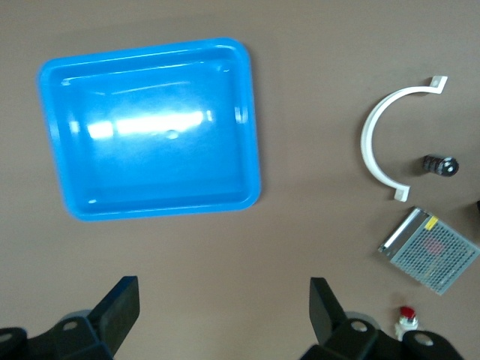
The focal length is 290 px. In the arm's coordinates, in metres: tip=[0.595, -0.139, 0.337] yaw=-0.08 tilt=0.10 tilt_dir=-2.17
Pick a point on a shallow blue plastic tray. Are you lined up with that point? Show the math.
Shallow blue plastic tray: pixel (151, 125)
Where the gripper would land: (245, 187)
Offset right in the image ≈ -0.156 m
Offset up in the image ≈ 0.105 m
Image right, in the arm's axes = (cos(yaw), sin(yaw)) = (cos(-0.08), sin(-0.08)) = (0.997, -0.080)
Image up, in the arm's axes = (-sin(yaw), cos(yaw)) = (0.080, 0.997)
Move = offset right × image right + offset up × image up = -0.156 × (0.997, -0.080) + 0.105 × (0.080, 0.997) = (-0.147, 0.117) m
Goal = tip + move = (0.595, -0.139) + (-0.147, 0.117) = (0.448, -0.022) m
Distance to move = √((-0.147)² + 0.117²) = 0.188 m
Lined up (within 0.02 m)? 0.188 ≥ 0.02, so no
